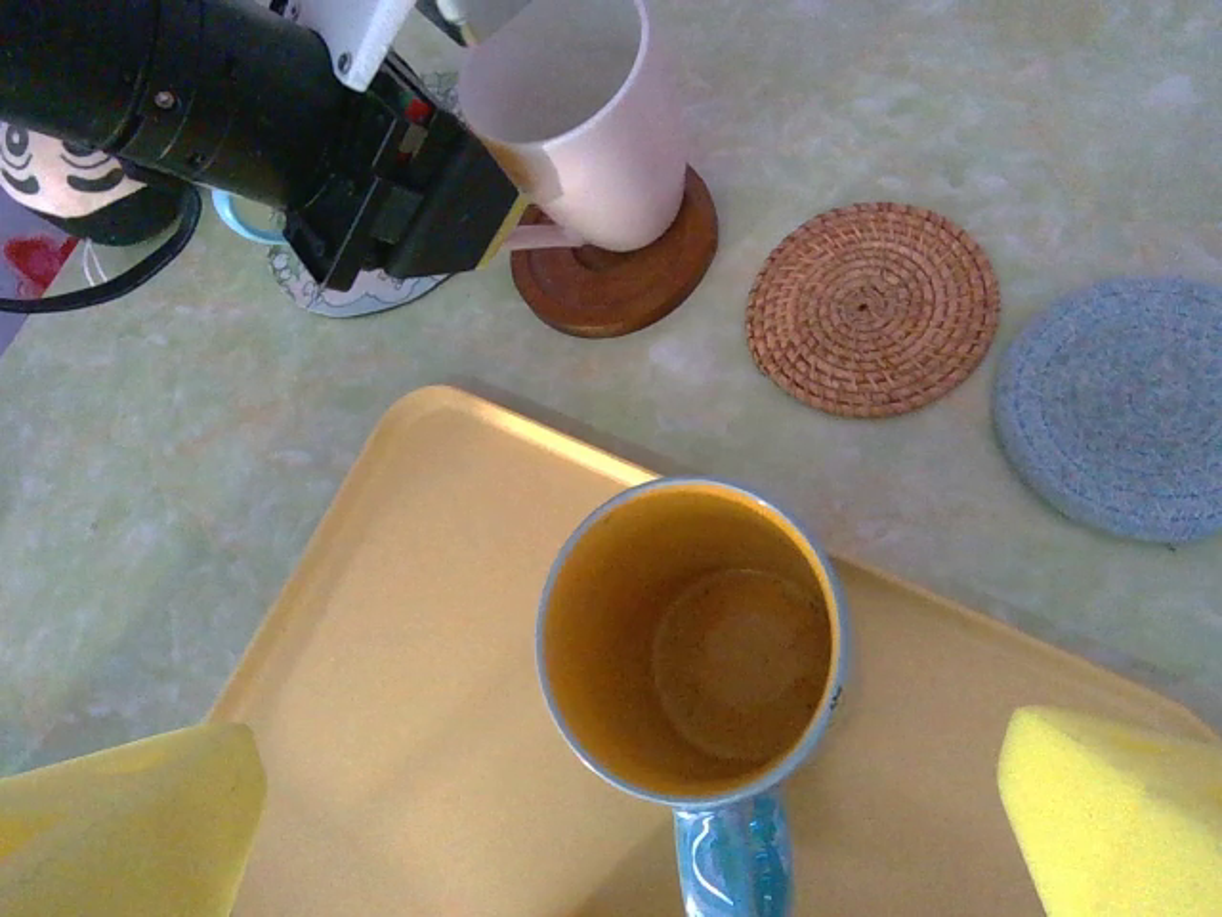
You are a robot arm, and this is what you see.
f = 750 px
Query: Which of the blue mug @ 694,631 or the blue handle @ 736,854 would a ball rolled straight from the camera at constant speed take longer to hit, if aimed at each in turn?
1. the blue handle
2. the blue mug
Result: 2.
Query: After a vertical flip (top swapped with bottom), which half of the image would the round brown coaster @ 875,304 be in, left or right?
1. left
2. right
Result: 2.
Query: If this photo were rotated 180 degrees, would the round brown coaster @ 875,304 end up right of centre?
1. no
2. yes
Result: 1.
